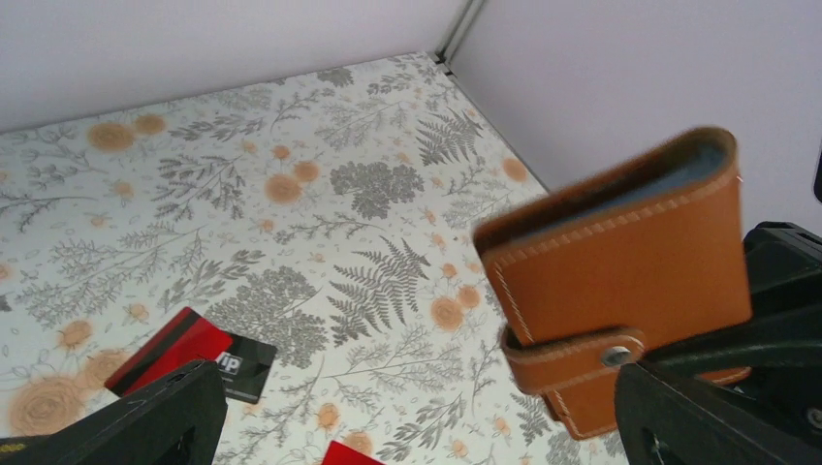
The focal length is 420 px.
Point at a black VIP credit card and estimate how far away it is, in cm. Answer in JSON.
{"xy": [243, 362], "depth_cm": 37.9}
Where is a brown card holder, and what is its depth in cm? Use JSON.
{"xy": [615, 259], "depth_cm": 11.6}
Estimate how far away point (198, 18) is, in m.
0.43
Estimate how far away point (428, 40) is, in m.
0.74
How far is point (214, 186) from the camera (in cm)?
45.5
